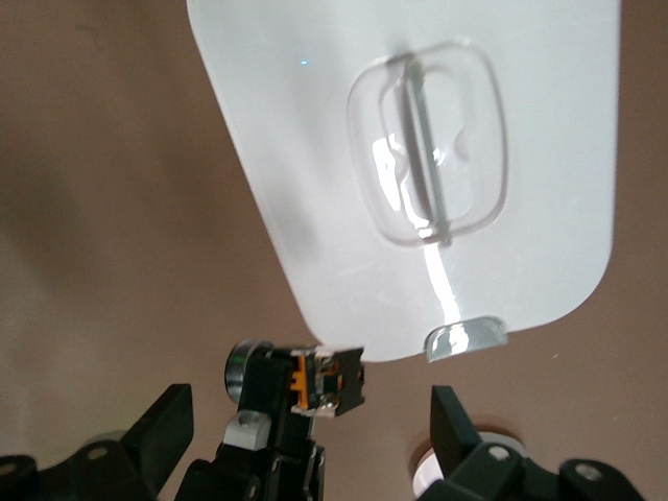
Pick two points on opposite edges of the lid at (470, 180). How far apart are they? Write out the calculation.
Physical size ≈ 24.3 cm
Edges: (248, 180), (614, 180)
Size in pixels = 614 − 248 = 366 px
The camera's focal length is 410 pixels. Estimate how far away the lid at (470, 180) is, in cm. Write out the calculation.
Distance = focal length × physical size ÷ size in pixels = 410 × 24.3 ÷ 366 = 27.2 cm
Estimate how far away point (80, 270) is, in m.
0.47
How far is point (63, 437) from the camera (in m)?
0.59
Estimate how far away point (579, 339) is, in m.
0.52
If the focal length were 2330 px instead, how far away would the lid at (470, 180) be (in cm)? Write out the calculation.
Distance = focal length × physical size ÷ size in pixels = 2330 × 24.3 ÷ 366 = 154.7 cm
